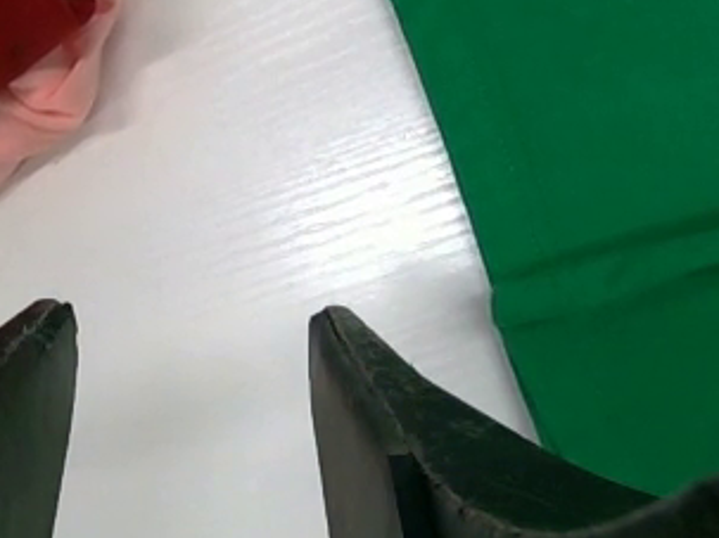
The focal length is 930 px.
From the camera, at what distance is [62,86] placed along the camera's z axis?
24.8cm

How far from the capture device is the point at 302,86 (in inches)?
10.33

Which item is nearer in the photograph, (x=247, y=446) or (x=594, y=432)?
(x=594, y=432)

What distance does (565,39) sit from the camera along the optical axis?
0.797ft

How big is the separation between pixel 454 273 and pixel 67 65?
12.1 centimetres

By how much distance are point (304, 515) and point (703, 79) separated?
15.6cm

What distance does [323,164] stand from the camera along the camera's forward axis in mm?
262

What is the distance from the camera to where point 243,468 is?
273mm

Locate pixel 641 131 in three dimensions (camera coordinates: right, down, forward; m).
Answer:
(0.069, -0.034, 0.240)

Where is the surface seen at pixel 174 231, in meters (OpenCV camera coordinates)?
(-0.056, -0.011, 0.274)

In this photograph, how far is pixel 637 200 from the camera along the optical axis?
240 millimetres

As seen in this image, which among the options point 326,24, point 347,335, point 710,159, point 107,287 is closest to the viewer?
point 347,335

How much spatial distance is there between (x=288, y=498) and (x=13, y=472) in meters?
0.17

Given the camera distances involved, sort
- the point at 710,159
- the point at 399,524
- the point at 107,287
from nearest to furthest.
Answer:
the point at 399,524
the point at 710,159
the point at 107,287

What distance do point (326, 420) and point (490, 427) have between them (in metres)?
0.04

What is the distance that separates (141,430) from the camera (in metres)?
0.28

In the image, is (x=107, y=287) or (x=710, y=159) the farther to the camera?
(x=107, y=287)

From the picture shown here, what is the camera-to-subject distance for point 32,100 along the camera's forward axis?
0.25 m

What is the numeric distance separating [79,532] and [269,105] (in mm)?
146

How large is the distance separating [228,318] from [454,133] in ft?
0.27

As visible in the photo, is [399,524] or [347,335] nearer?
[399,524]

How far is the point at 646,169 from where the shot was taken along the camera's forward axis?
240mm

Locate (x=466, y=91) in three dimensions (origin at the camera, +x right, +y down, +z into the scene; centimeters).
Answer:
(2.7, -4.7, 24.8)
